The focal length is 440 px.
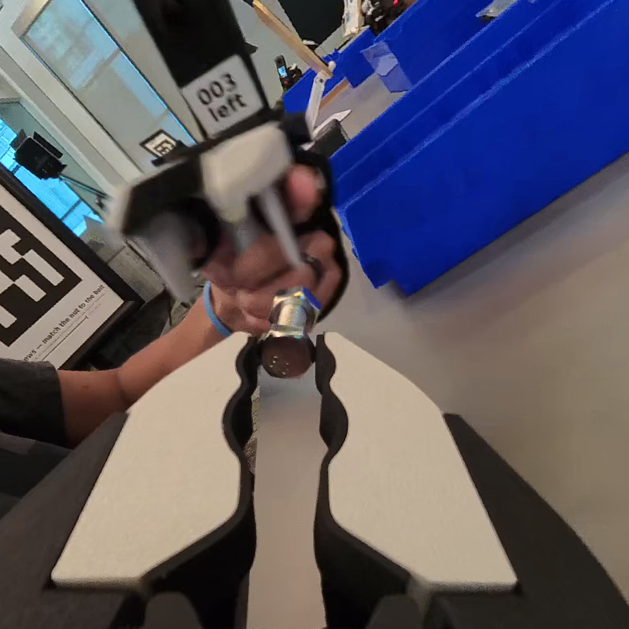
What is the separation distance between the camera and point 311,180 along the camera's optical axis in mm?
225

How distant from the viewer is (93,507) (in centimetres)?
6.7

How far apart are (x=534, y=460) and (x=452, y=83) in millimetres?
432

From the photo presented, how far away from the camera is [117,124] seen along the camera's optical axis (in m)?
4.89

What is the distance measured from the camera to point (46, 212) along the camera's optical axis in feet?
2.18

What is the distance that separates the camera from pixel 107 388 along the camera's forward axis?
435 millimetres

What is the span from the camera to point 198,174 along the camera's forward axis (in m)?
0.22

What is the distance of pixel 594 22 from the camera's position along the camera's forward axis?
0.31 meters

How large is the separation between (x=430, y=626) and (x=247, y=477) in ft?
0.12

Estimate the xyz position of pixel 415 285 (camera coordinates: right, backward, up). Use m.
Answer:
(0.086, -0.391, 0.021)

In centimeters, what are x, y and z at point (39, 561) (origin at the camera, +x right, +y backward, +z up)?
(-4.1, -5.8, -3.7)

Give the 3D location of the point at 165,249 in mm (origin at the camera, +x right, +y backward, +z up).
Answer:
(-69, -201, 28)

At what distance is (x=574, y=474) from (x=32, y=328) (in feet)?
2.17

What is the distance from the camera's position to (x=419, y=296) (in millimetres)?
388

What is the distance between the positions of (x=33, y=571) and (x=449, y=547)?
0.204ft

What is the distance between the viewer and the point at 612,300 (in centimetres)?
26.0
